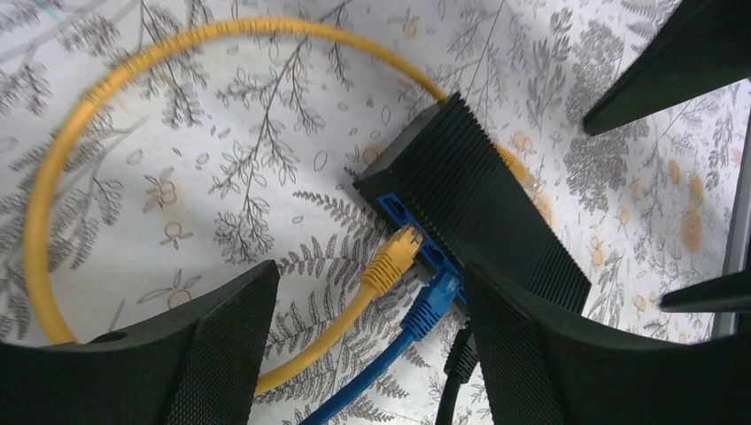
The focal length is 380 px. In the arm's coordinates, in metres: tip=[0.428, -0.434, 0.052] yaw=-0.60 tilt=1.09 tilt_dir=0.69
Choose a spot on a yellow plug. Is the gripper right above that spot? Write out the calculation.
Yellow plug: pixel (392, 260)
Where the gripper would land: (338, 265)
Offset right in the picture ≈ 0.013 m
Offset up in the picture ≈ 0.002 m
Picture right, in the arm's axes = (cos(yaw), sin(yaw)) = (cos(-0.60), sin(-0.60)) = (0.825, -0.565)
Picture up, in the arm's axes = (-sin(yaw), cos(yaw)) = (0.565, 0.825)
Move = offset right * picture right + offset up * picture up = 0.013 * (0.825, -0.565) + 0.002 * (0.565, 0.825) = (0.012, -0.006) m
Goal = tip + move = (0.428, -0.434) + (0.012, -0.006) = (0.440, -0.440) m
Length of the move = sqrt(0.012^2 + (-0.006)^2) = 0.013 m
Lined up (within 0.02 m)? 0.013 < 0.02, so yes
